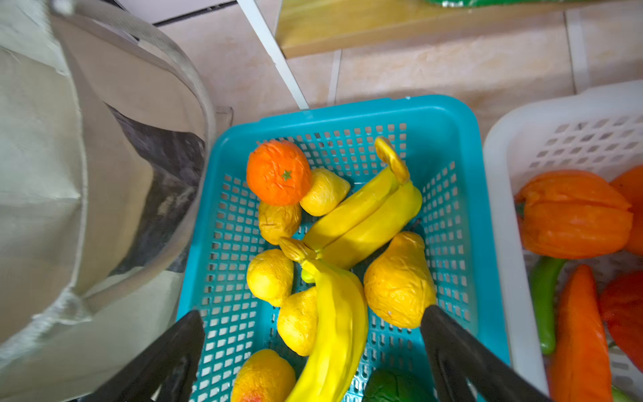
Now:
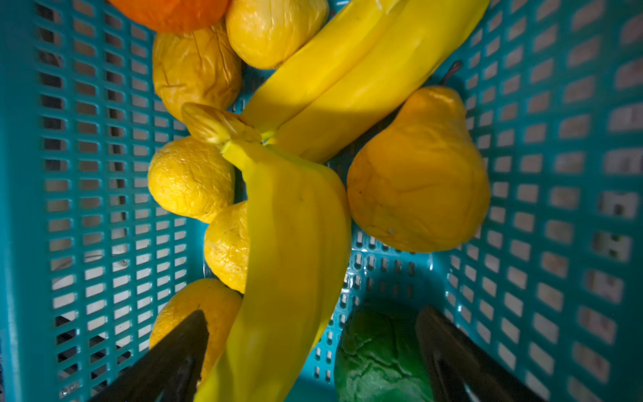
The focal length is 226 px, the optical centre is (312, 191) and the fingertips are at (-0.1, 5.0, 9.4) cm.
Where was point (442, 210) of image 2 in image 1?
[410, 300]
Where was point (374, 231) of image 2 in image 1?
[380, 312]
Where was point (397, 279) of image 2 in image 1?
[401, 353]
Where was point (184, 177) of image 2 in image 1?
[271, 275]
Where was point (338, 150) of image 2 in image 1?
[357, 262]
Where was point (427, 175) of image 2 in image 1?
[400, 282]
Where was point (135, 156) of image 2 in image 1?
[240, 261]
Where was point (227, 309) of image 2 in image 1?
[284, 370]
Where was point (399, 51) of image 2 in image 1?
[385, 217]
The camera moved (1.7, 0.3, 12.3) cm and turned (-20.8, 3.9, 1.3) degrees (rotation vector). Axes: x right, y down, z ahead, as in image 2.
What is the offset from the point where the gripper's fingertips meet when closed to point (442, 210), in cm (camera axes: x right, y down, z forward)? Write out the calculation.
Match in image 1: (410, 300)
Lens distortion: small
With the camera's turn undone = (410, 300) rotated by (20.8, -3.9, -1.3) degrees = (385, 207)
Disparity in x = 385 − 442 = -57 px
Pixels from centre = 385 − 312 = 73 px
Depth = (focal length × move right − pixels from centre × move ahead) / disparity = (226 × 1.7 − 73 × 12.3) / (-57) = (384.2 − 897.9) / (-57) = -513.7 / (-57) = 9.0 cm
Right of the camera = (x − centre x) × depth / focal length = (442 − 312) × 9.0 / 226 = 5.2 cm
Down from the camera = (y − centre y) × depth / focal length = (210 − 191) × 9.0 / 226 = 0.8 cm
Offset = (right, down, depth) − fingertips = (5.2, 0.8, 9.0) − (-0.1, 5.0, 9.4) = (5.3, -4.2, -0.4) cm
Between the fingers? no
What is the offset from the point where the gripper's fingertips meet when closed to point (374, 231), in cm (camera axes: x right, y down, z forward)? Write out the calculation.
Match in image 1: (380, 312)
Lens distortion: small
With the camera's turn undone = (380, 312) rotated by (20.8, -3.9, -1.3) degrees = (358, 218)
Disparity in x = 358 − 374 = -16 px
Pixels from centre = 358 − 312 = 46 px
Depth = (focal length × move right − pixels from centre × move ahead) / disparity = (226 × 1.7 − 46 × 12.3) / (-16) = (384.2 − 565.8) / (-16) = -181.6 / (-16) = 11.3 cm
Right of the camera = (x − centre x) × depth / focal length = (374 − 312) × 11.3 / 226 = 3.1 cm
Down from the camera = (y − centre y) × depth / focal length = (231 − 191) × 11.3 / 226 = 2.0 cm
Offset = (right, down, depth) − fingertips = (3.1, 2.0, 11.3) − (-0.1, 5.0, 9.4) = (3.2, -3.0, 1.9) cm
Between the fingers? no
